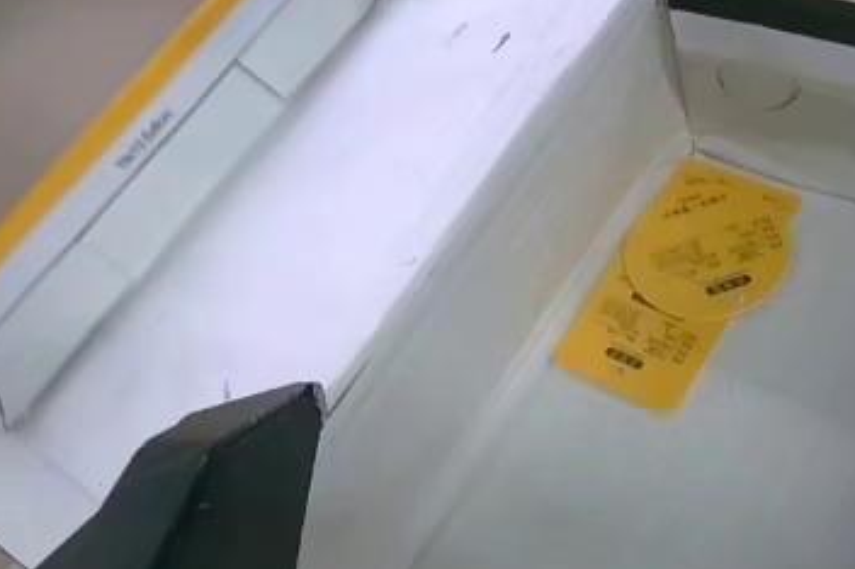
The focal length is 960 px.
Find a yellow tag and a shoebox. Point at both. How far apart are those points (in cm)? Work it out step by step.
Yellow tag: at (625, 346), depth ≈ 25.3 cm
Shoebox: at (647, 261), depth ≈ 26.4 cm
Gap in the image plane ≈ 2.5 cm
Depth gap = 26.4 - 25.3 = 1.1 cm
Straight-line distance = sqrt(gap in the image plane^2 + depth gap^2) = sqrt(2.5^2 + 1.1^2) = 2.7 cm
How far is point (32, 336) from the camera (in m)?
0.222
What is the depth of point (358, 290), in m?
0.210
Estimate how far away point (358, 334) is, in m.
0.203
